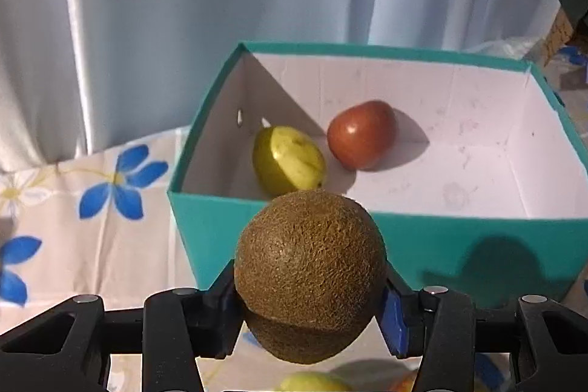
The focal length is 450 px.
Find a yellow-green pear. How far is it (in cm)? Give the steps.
Position in the image: (287, 157)
Edges: (252, 166), (320, 150)
Size in pixels = sqrt((320 - 252)**2 + (166 - 150)**2) = 70 px
Physical size ~ 5.9 cm
Distance from the camera = focal length * physical size / size in pixels = 450 * 5.9 / 70 = 37.9 cm
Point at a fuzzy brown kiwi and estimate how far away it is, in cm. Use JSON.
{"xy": [311, 276], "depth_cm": 10.7}
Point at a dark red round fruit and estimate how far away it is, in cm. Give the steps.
Position in the image: (362, 133)
Edges: (331, 153), (396, 120)
Size in pixels = sqrt((396 - 331)**2 + (153 - 120)**2) = 73 px
Physical size ~ 6.6 cm
Distance from the camera = focal length * physical size / size in pixels = 450 * 6.6 / 73 = 40.7 cm
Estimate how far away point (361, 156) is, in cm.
40.2
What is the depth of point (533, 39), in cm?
58.9
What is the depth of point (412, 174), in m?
0.427
